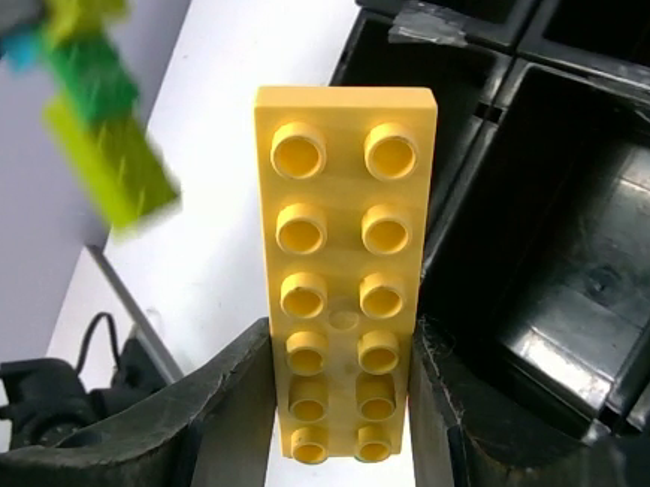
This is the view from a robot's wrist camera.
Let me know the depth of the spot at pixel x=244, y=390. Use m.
0.107m
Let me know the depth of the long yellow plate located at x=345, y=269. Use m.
0.119m
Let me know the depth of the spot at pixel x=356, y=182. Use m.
0.109m
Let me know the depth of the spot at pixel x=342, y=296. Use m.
0.122m
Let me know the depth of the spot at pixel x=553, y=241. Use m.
0.321m
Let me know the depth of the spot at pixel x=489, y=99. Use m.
0.276m
